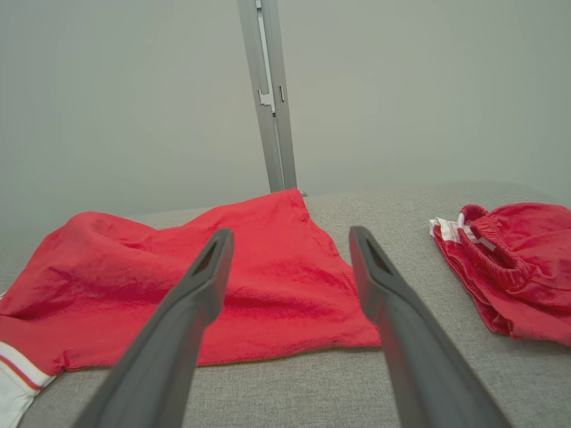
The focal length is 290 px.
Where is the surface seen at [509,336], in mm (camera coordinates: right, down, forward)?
(170, 93, 221)

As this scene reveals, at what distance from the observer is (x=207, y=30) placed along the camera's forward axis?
23.94 inches

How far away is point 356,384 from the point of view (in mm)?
204

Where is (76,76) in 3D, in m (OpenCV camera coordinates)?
(-0.481, -0.316, 0.650)

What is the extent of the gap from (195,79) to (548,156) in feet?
2.919

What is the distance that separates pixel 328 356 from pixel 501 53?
0.754 metres

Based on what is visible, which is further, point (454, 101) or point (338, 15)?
point (454, 101)

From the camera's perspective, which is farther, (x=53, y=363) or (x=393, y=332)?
(x=53, y=363)

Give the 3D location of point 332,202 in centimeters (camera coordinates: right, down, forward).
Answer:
(7.1, -1.7, 44.8)

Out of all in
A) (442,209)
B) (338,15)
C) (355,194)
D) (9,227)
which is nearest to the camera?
(442,209)

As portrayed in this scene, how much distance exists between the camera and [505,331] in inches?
8.58

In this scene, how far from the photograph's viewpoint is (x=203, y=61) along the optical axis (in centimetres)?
63.8

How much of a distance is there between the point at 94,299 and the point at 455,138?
2.605 ft

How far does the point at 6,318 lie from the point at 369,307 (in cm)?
34.8

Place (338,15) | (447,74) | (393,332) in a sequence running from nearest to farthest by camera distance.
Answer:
(393,332) → (338,15) → (447,74)

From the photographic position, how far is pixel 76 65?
2.094 ft

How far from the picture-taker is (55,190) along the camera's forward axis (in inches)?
30.99

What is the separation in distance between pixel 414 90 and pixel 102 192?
0.837 metres

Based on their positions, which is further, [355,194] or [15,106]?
[15,106]

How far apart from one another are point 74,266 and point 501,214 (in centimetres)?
42.3

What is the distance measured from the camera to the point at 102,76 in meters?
0.650

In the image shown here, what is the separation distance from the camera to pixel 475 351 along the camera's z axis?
0.215 m

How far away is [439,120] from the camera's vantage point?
27.58 inches
